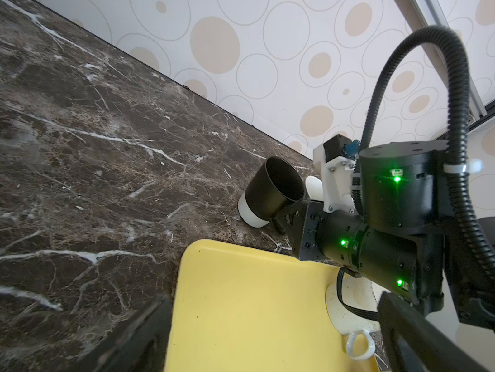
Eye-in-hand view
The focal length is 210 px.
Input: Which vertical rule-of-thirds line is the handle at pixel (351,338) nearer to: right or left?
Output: Right.
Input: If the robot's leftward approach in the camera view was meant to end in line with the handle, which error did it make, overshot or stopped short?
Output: Overshot.
